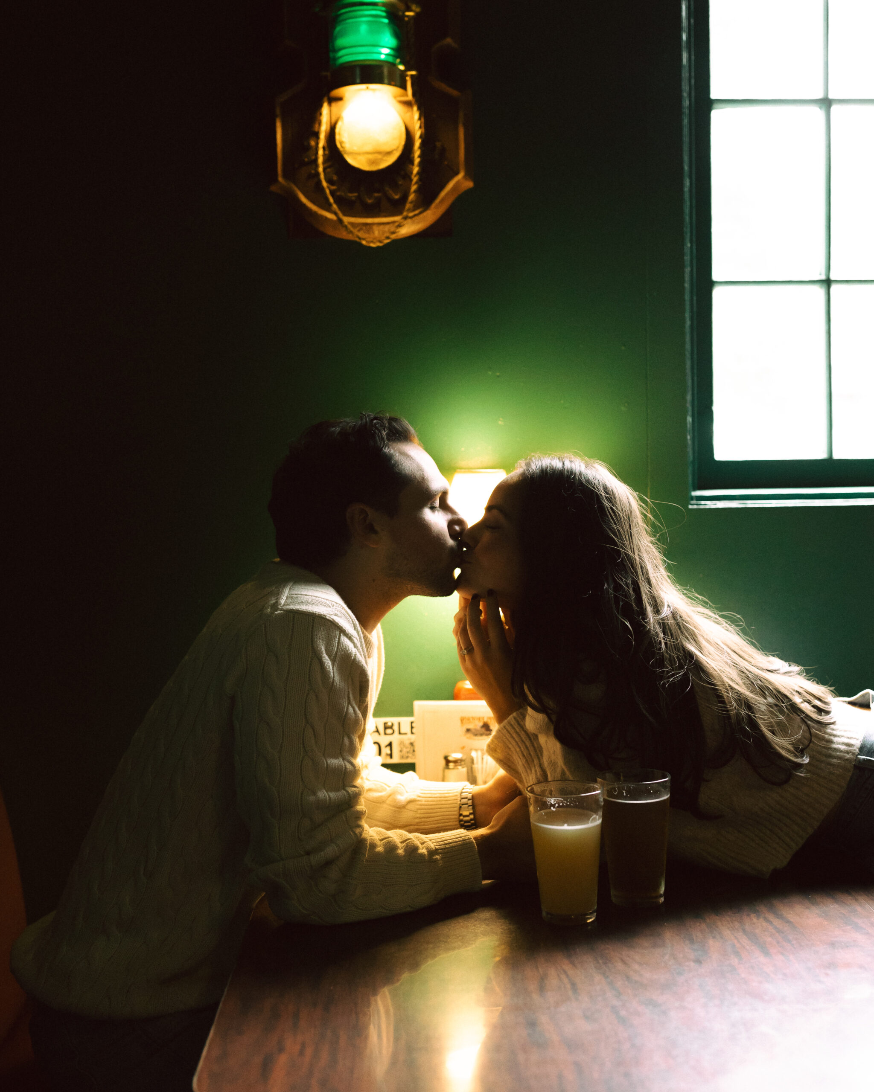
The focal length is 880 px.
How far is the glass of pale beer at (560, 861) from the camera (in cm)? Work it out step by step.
Edges: (564, 780), (564, 924)
Real span ≈ 17.2 cm
Span in the image = 924 - 780 = 144 px
Distance from the camera = focal length · real span / span in the image = 880 · 17.2 / 144 = 105.1 cm
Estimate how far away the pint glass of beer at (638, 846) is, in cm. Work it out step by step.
Edges: (633, 769), (646, 907)
Real span ≈ 17.1 cm
Span in the image = √((646 - 633)² + (907 - 769)²) = 139 px
Distance from the camera = focal length · real span / span in the image = 880 · 17.1 / 139 = 108.3 cm
